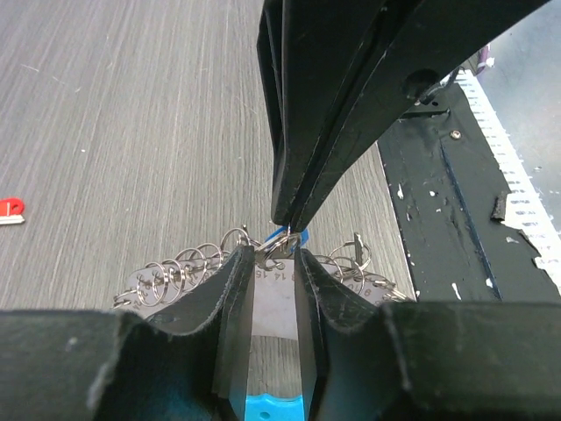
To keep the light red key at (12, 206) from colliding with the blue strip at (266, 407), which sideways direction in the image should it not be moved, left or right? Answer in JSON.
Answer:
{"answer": "right"}
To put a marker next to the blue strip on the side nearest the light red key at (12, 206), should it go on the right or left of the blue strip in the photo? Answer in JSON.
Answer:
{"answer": "left"}
